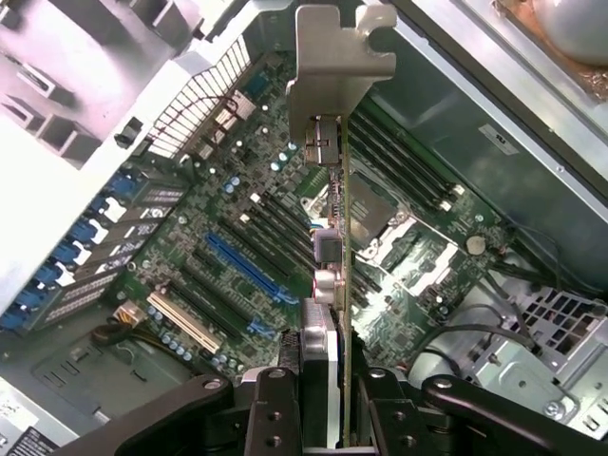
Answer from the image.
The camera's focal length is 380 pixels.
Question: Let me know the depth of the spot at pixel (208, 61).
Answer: 23.3cm, roughly.

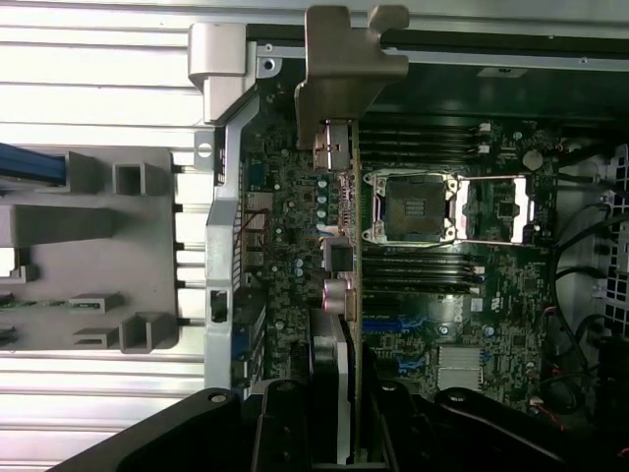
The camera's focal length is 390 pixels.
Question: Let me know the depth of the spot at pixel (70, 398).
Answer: 41.0cm, roughly.

